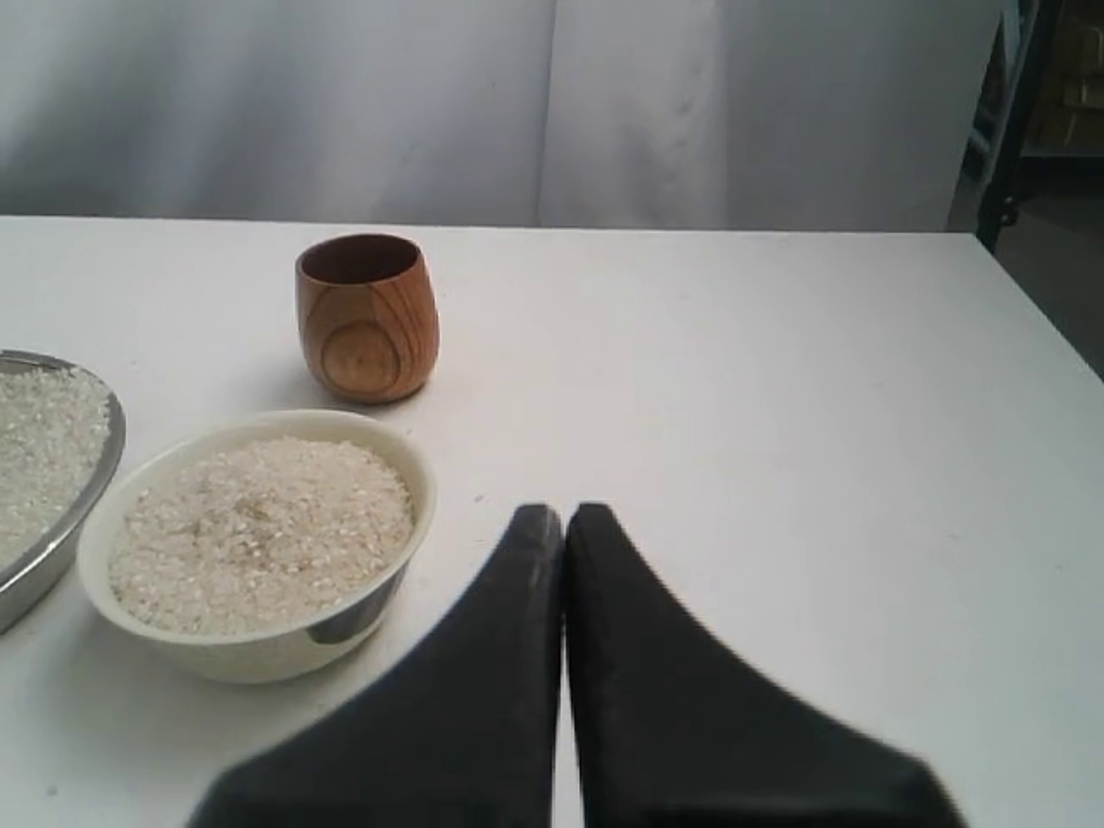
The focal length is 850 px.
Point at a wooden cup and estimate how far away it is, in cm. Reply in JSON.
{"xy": [370, 335], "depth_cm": 43.9}
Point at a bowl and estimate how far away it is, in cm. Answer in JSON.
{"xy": [273, 654], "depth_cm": 28.5}
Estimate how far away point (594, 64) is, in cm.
79.0
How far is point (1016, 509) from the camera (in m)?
0.41
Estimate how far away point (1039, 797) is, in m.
0.29
